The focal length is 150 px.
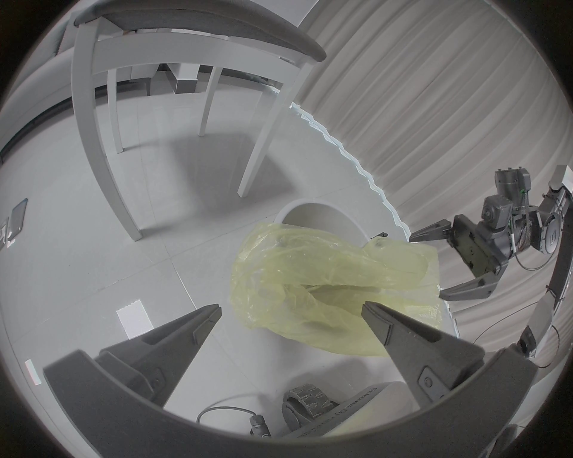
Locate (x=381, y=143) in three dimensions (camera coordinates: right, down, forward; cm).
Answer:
(79.7, -73.3, 108.5)

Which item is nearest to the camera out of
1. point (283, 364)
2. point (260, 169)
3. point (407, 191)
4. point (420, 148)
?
point (283, 364)

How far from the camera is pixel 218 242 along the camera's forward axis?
0.39 metres

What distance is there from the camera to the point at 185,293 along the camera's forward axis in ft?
0.97

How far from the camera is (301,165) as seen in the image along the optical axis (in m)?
0.79

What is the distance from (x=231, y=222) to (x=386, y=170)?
4.352 ft

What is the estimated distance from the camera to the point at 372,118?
1.02 meters

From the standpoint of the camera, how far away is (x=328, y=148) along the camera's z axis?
3.819 feet

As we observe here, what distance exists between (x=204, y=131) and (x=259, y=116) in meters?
0.53

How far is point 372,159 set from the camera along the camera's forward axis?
3.856ft

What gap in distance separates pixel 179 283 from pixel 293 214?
0.981 ft

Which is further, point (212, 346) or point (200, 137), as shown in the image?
point (200, 137)

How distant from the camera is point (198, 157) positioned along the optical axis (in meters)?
0.49

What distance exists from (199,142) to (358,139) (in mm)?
1264

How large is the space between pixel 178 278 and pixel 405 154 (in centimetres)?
154.2

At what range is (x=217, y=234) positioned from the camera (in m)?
0.40

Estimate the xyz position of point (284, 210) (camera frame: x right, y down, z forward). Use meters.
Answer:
(-0.004, -0.028, 0.221)

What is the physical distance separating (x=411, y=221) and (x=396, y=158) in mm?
551

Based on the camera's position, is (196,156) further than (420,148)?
No

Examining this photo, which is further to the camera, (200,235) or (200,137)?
(200,137)

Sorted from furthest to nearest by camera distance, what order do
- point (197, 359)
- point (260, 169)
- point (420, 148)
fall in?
point (420, 148) > point (260, 169) > point (197, 359)

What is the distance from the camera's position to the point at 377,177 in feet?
3.98

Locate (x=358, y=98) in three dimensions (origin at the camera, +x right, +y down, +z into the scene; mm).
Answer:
(620, -1144, 1011)
